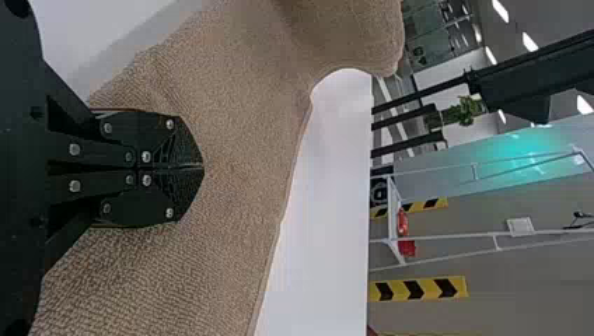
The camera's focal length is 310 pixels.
From the camera, the spot at (533, 16) is more distant than the spot at (530, 133) by 2.48m.
In this image, the depth of the spot at (395, 181) is roughly 2.61m.
The z-distance from the camera to the spot at (453, 255) is 1.85m.
